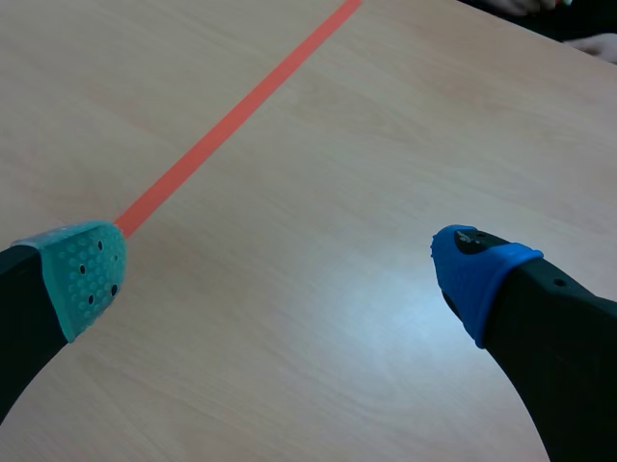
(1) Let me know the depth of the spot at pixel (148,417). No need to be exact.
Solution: roughly 25 centimetres
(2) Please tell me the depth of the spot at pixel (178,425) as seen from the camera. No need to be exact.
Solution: roughly 25 centimetres
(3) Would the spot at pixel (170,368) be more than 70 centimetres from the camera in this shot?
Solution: no
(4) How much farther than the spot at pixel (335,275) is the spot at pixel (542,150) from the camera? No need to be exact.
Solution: roughly 9 centimetres
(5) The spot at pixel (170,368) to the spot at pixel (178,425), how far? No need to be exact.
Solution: roughly 4 centimetres
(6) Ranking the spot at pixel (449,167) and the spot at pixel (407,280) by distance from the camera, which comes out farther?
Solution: the spot at pixel (449,167)
